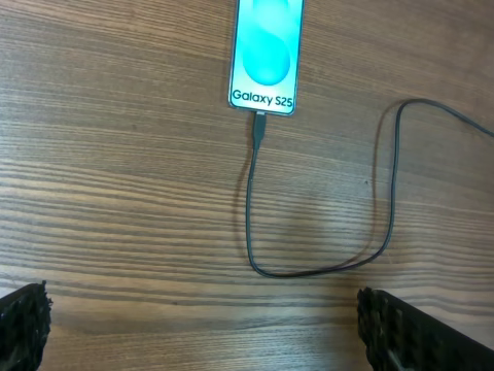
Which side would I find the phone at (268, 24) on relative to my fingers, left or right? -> right
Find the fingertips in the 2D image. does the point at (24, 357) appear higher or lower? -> lower
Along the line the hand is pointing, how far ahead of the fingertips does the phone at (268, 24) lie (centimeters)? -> 29.2 centimeters
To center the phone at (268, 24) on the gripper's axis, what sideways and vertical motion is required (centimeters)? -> right 5.6 centimeters and up 7.1 centimeters
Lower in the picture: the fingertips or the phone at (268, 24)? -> the fingertips
